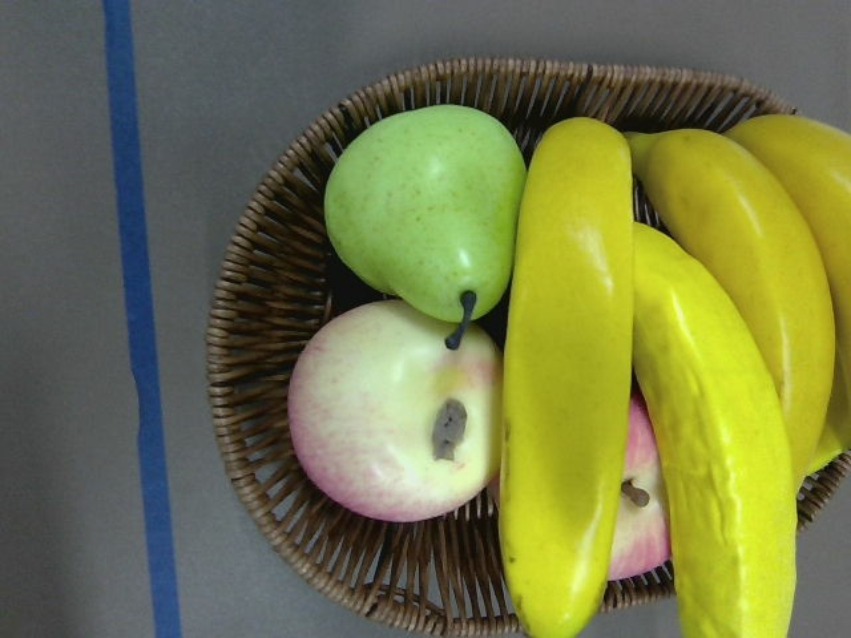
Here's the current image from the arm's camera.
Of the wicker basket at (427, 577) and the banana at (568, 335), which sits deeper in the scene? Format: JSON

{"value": "wicker basket"}

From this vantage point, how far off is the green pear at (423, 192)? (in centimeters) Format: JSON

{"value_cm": 19.1}

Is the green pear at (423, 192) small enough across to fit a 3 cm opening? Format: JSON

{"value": false}

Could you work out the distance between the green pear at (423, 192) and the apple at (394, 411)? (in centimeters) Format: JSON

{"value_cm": 7.0}

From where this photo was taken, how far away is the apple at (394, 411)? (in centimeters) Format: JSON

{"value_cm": 19.4}

